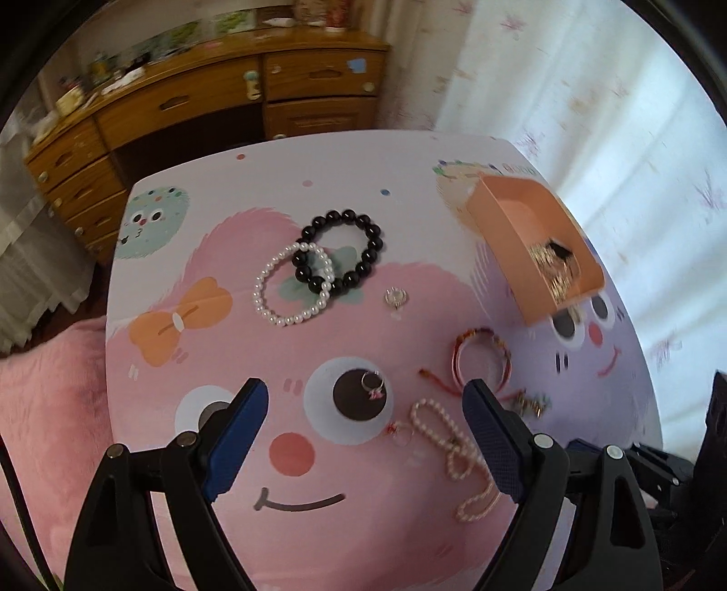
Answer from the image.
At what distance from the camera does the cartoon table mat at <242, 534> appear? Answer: Approx. 14.7cm.
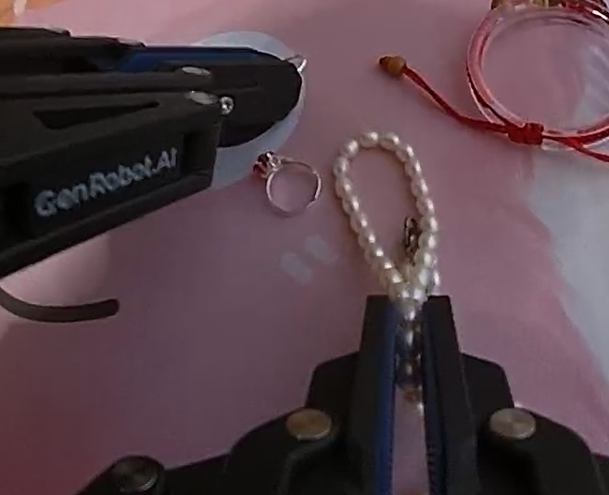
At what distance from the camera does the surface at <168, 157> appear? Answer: Approx. 9.9cm.
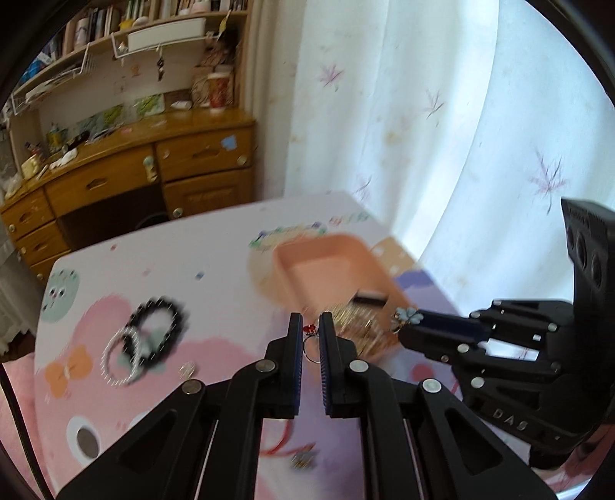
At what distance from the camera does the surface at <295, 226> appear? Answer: Approx. 40.3cm.
